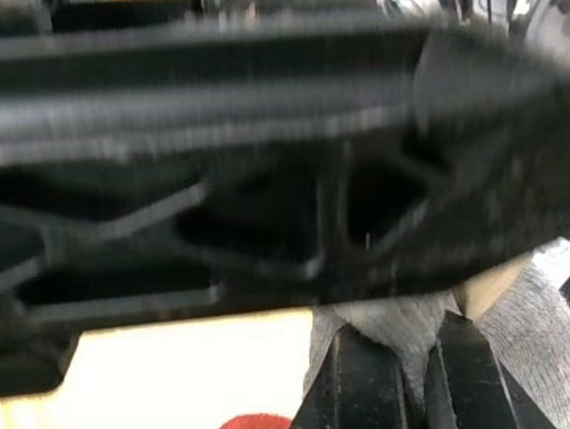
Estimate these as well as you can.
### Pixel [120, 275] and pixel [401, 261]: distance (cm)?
2.9 cm.

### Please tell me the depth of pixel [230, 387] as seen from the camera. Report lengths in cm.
32.1 cm.

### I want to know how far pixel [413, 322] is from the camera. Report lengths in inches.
3.0 in.

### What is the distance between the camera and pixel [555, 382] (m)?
0.091 m.

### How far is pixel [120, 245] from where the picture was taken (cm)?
6.3 cm.

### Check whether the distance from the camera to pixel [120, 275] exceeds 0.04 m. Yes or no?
Yes.

